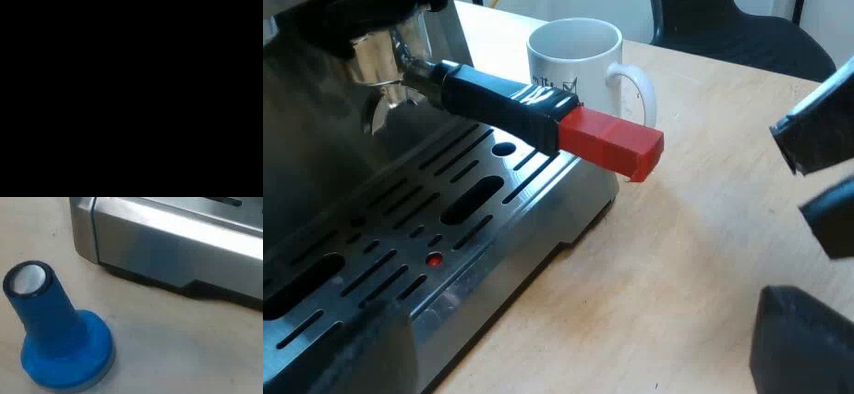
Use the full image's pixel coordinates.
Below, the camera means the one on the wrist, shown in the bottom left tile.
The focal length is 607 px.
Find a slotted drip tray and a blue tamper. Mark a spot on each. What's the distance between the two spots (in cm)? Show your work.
Slotted drip tray: at (224, 200), depth ≈ 33.2 cm
Blue tamper: at (59, 329), depth ≈ 31.2 cm
Difference across the image ≈ 11.1 cm
Depth difference = 33.2 − 31.2 = 2.0 cm
Straight-line distance = √(difference across the image² + depth difference²) = √(11.1² + 2.0²) = 11.3 cm
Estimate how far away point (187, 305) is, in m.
0.364
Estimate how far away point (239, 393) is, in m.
0.329
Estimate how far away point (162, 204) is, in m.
0.331
